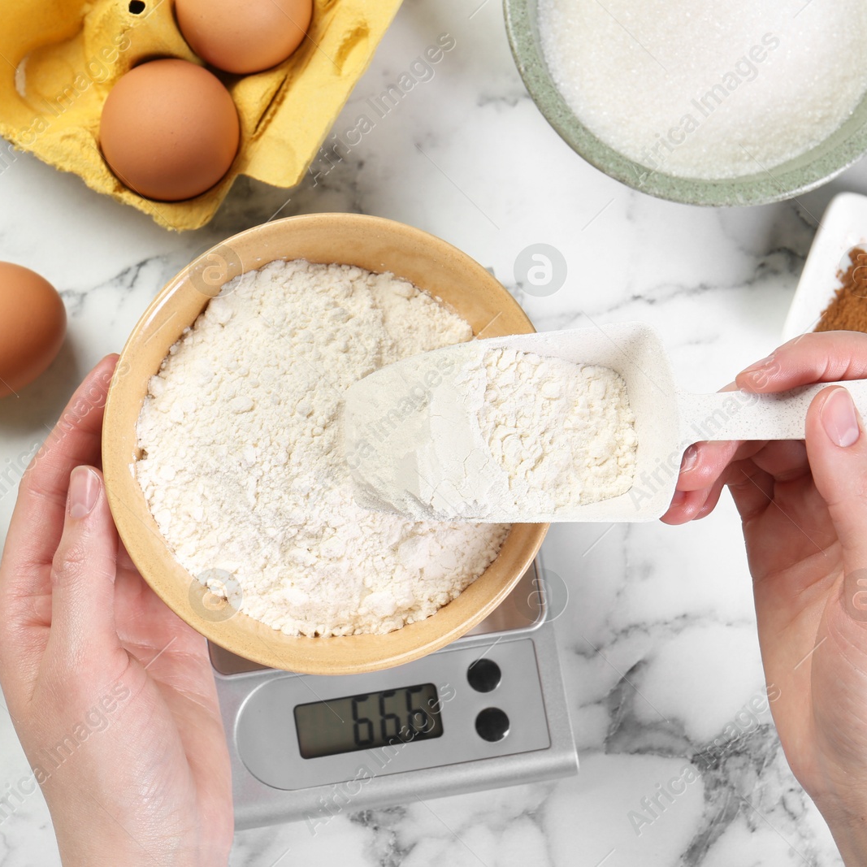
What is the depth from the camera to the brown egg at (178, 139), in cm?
50.5
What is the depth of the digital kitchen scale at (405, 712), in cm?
52.6
